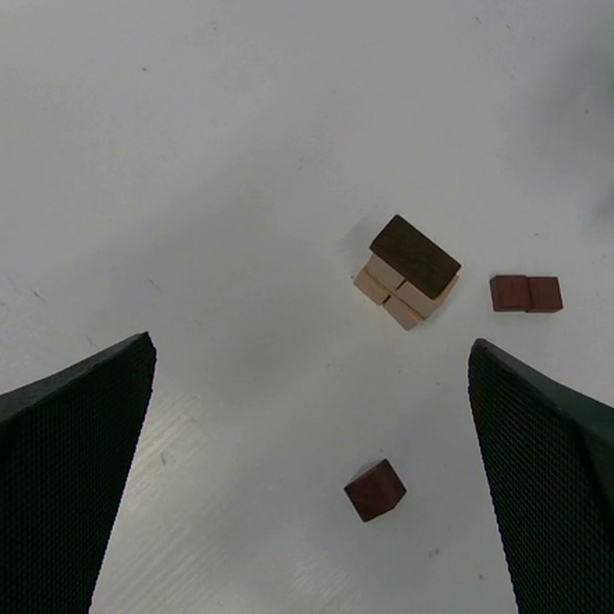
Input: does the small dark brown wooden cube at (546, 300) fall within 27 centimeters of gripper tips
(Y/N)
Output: N.
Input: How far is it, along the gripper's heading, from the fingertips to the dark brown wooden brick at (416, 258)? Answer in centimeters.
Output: The dark brown wooden brick at (416, 258): 17.9 centimeters.
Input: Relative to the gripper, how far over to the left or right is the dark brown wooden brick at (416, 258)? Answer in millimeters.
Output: Best guess: 65 millimeters right.
